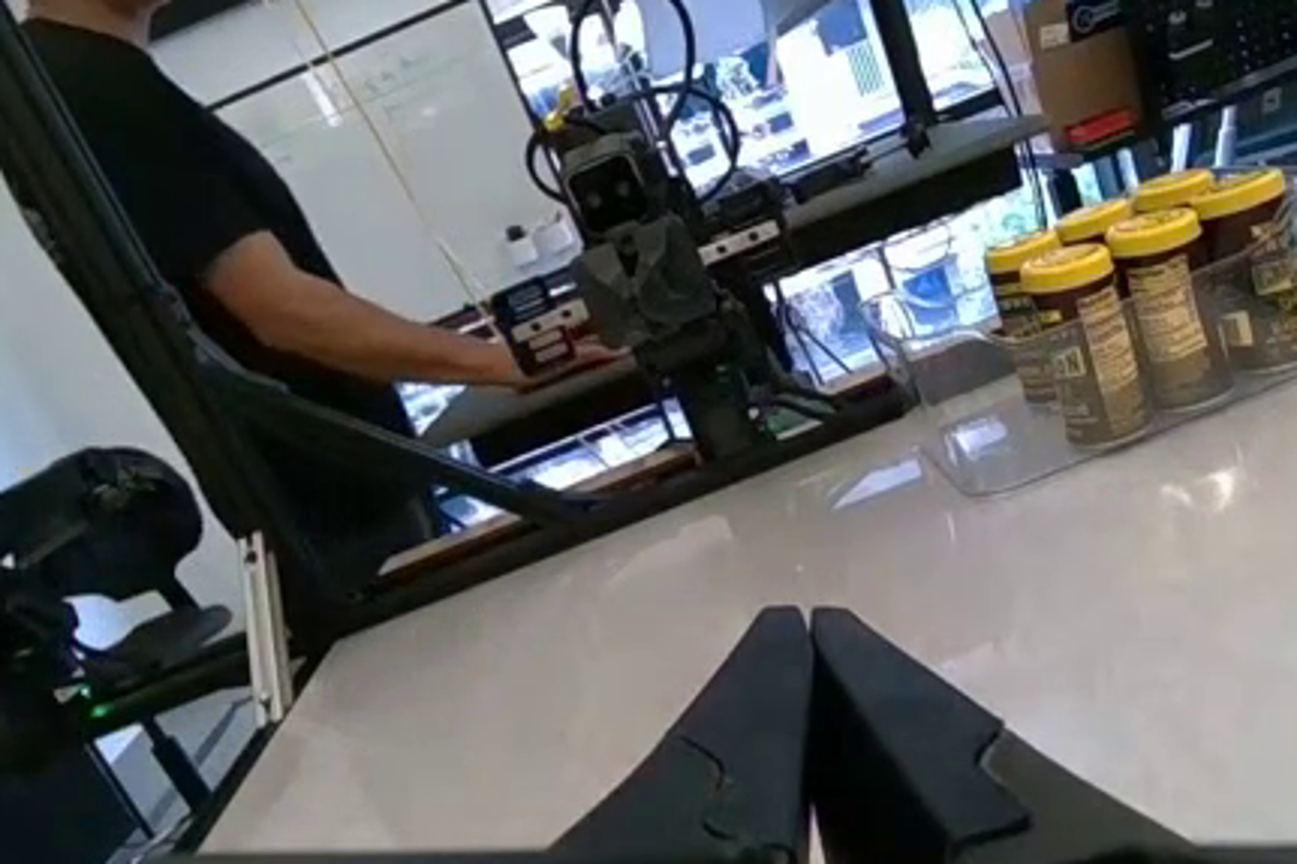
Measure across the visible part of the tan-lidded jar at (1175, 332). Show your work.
True size ≈ 11.1 cm
Edges: (1150, 216), (1191, 407)
Apparent size = √((1191 − 1150)² + (407 − 216)²) = 195 px
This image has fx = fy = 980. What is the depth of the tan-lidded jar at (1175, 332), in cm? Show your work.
Depth = focal length × true size ÷ apparent size = 980 × 11.1 ÷ 195 = 55.8 cm
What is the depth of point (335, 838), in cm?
49.6
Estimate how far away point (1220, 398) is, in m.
0.56
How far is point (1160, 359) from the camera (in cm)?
55.1
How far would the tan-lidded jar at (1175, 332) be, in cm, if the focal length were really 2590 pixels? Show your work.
Depth = focal length × true size ÷ apparent size = 2590 × 11.1 ÷ 195 = 147.4 cm
